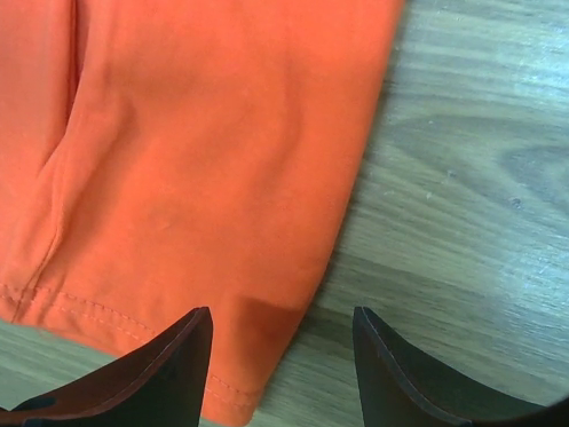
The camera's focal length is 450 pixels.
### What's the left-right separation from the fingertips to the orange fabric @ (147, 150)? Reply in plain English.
From here, 47mm left.

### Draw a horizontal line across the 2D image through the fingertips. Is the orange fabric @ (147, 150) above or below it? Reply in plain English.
In the 2D image, the orange fabric @ (147, 150) is above the fingertips.

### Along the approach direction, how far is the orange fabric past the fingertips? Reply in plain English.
Roughly 52mm ahead of the tips.

